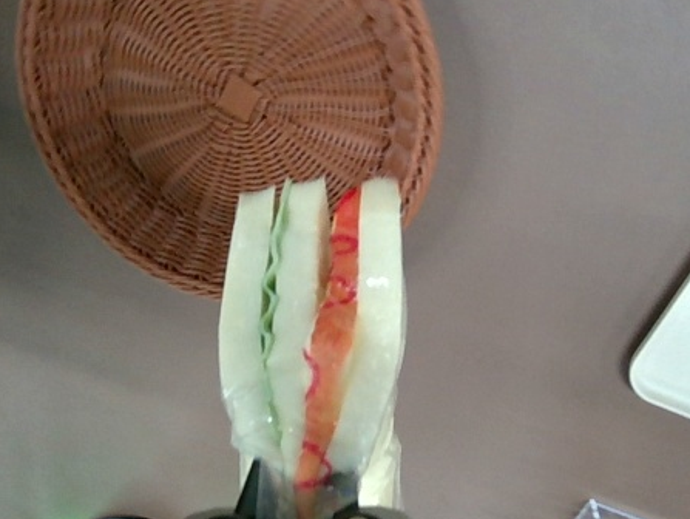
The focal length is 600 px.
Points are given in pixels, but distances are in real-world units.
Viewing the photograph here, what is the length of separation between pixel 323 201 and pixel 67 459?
610 mm

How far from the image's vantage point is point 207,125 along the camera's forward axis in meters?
0.458

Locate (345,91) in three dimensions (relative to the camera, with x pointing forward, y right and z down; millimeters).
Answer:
(431, 1, -120)

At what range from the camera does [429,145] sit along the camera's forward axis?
39.2cm

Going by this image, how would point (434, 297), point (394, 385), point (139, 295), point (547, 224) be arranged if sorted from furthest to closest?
point (139, 295)
point (434, 297)
point (547, 224)
point (394, 385)

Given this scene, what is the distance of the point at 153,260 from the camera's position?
0.478 metres

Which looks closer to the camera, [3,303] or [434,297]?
[434,297]

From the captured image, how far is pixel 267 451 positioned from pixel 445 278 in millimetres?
372

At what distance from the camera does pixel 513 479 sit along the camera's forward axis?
0.563 m

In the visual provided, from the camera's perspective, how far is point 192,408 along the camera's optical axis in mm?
597

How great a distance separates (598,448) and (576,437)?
0.076 feet

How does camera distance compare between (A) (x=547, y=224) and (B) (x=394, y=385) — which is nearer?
(B) (x=394, y=385)

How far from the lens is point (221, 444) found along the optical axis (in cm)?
60.8

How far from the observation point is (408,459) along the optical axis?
575 millimetres

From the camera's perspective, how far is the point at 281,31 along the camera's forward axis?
422 mm

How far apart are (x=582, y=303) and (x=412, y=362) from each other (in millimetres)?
154

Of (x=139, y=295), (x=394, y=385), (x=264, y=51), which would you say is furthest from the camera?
(x=139, y=295)

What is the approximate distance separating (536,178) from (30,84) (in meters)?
0.368

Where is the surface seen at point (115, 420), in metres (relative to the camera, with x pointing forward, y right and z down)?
(0.621, -0.232, 0.164)

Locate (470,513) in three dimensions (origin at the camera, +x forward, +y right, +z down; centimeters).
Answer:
(59.0, 12.6, 25.5)

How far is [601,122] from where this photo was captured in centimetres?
42.1

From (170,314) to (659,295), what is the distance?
422 mm

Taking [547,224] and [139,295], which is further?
[139,295]
